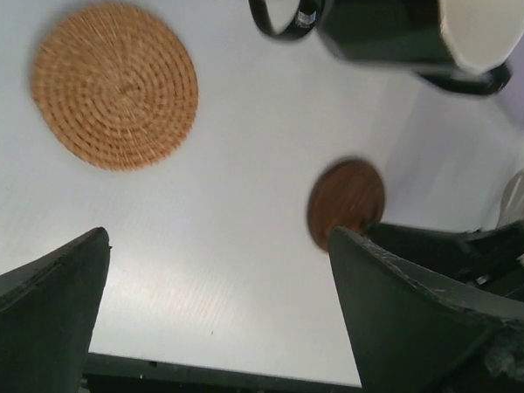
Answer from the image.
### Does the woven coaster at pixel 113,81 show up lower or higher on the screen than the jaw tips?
In the shot, the woven coaster at pixel 113,81 appears higher than the jaw tips.

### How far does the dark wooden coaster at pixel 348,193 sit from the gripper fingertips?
Something like 22.2 cm.

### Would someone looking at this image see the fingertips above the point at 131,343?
Yes.

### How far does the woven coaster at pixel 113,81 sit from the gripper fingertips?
Something like 13.2 cm.

